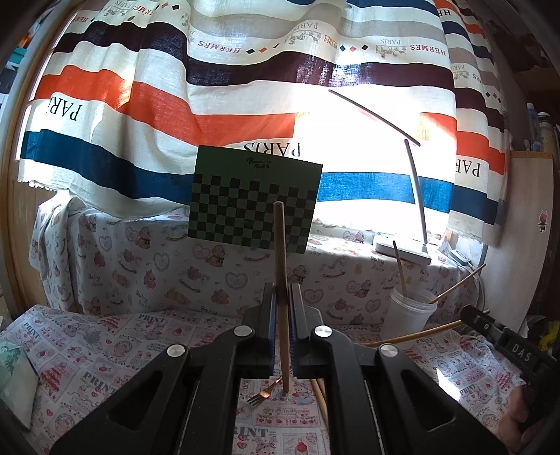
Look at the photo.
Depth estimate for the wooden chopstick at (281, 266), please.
About 116 millimeters.
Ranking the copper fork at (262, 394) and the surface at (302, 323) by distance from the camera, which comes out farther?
The copper fork at (262, 394).
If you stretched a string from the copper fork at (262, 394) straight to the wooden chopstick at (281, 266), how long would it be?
About 195 millimeters.
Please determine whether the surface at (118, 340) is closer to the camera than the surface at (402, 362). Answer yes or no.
No.
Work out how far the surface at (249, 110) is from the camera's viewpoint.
About 319 millimeters.
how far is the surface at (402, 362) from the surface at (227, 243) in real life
About 275 millimeters.
